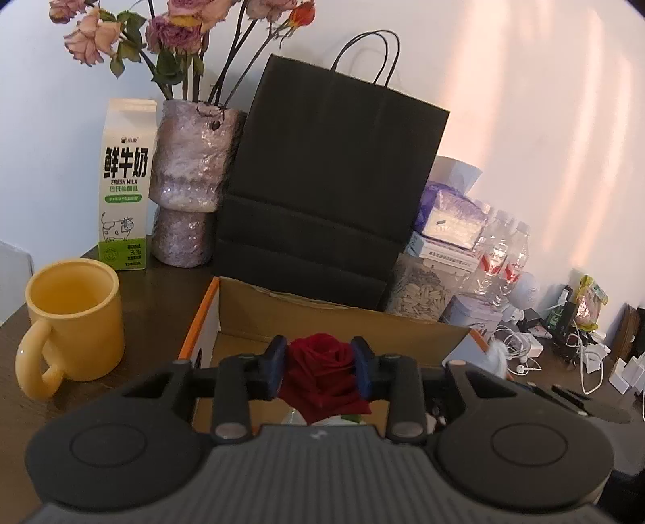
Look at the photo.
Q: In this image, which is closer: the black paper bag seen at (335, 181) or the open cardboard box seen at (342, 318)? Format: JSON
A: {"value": "open cardboard box"}
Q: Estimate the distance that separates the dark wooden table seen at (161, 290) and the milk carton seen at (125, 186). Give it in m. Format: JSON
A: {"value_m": 0.147}
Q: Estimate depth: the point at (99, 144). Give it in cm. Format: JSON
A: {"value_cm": 42.6}
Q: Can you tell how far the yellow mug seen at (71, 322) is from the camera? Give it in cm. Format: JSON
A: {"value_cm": 16.9}
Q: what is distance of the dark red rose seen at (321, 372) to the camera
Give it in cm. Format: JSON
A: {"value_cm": 13.3}
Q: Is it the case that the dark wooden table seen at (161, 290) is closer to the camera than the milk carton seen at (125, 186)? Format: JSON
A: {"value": false}
